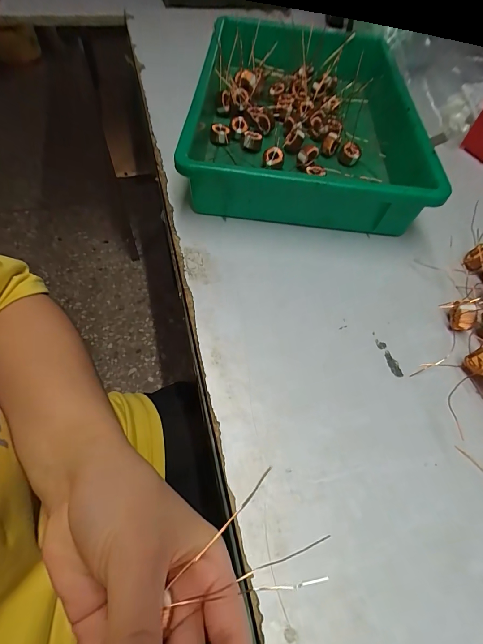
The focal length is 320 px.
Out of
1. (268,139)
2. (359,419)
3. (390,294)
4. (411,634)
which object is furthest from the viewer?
(268,139)

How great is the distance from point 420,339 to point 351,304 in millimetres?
63

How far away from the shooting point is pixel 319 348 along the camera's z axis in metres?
0.26

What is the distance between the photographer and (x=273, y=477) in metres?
0.21

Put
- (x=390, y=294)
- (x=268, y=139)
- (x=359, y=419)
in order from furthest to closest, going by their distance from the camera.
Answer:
(x=268, y=139) → (x=390, y=294) → (x=359, y=419)

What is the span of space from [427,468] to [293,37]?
56.5 centimetres

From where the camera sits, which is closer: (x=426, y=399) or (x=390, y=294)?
(x=426, y=399)

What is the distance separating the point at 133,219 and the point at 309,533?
1430mm

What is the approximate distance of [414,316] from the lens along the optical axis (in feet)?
0.93

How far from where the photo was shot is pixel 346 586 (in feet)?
0.59

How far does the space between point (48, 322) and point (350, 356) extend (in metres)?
0.24

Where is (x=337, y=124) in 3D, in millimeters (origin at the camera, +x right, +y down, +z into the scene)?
(122, -252, 412)

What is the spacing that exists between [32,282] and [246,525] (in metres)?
0.25

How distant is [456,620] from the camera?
0.18 metres

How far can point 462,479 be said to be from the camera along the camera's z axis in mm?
215

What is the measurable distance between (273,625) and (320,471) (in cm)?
8.3

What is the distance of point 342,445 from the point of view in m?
0.22

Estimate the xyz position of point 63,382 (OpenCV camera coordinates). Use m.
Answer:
(-0.116, 0.039, 0.211)

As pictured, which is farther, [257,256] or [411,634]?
[257,256]

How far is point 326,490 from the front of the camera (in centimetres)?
20.7

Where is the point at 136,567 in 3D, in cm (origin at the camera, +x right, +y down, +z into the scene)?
(-4.0, 9.5, 12.5)

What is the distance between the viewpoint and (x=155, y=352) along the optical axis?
103.1 cm

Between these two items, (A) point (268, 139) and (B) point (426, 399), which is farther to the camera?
(A) point (268, 139)
